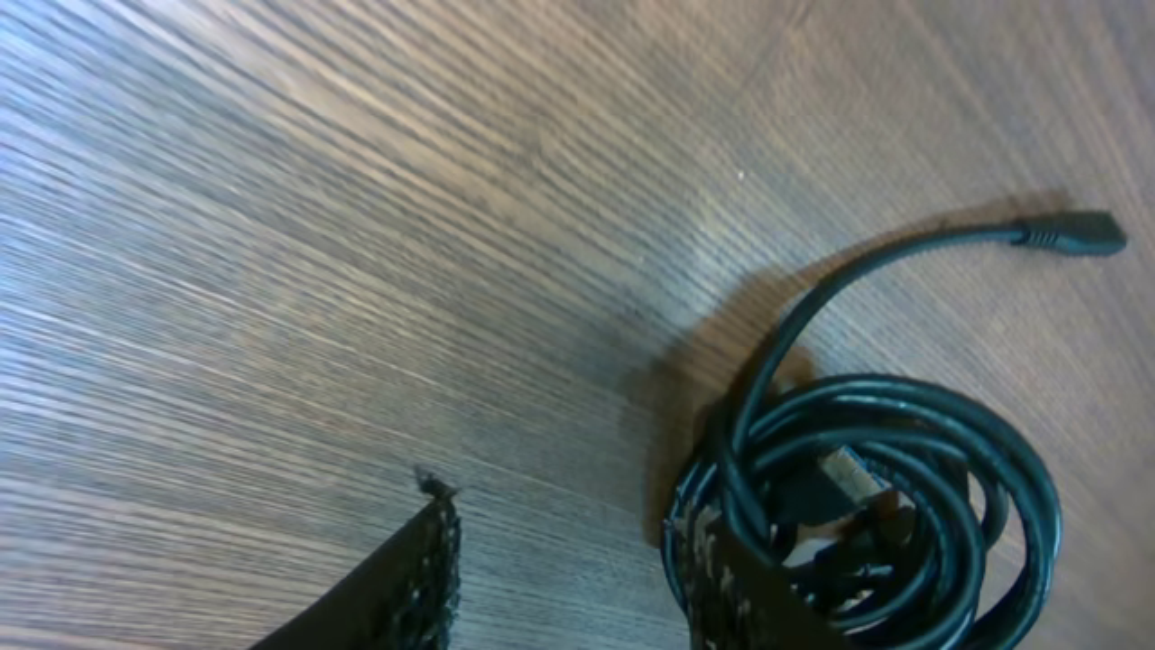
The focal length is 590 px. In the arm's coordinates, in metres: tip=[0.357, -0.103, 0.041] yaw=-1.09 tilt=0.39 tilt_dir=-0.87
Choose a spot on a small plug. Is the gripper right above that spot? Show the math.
Small plug: pixel (1072, 233)
Spot straight below the gripper: (490, 388)
Error right in the image ≈ 0.199 m
Error up in the image ≈ 0.026 m
Image right, in the arm's axes = (cos(yaw), sin(yaw)) = (cos(-1.09), sin(-1.09)) = (0.462, -0.887)
Image up, in the arm's axes = (-sin(yaw), cos(yaw)) = (0.887, 0.462)
Move = error right × image right + error up × image up = 0.199 × (0.462, -0.887) + 0.026 × (0.887, 0.462) = (0.115, -0.165) m
Goal = tip + move = (0.357, -0.103) + (0.115, -0.165) = (0.472, -0.268) m
Distance to move = √(0.115² + (-0.165)²) = 0.201 m
Lined up (within 0.02 m)? 0.201 ≥ 0.02, so no
